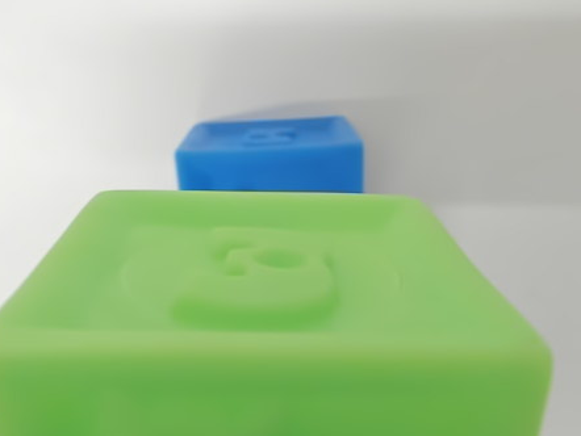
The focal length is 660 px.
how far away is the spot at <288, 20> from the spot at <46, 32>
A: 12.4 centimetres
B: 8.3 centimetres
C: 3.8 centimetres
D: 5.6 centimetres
B: 8.3 centimetres

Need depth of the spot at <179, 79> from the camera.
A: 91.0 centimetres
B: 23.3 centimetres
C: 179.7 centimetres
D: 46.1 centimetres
B: 23.3 centimetres

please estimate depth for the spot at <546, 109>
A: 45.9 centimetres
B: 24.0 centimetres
B: 24.0 centimetres

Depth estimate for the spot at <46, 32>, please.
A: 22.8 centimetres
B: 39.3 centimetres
A: 22.8 centimetres

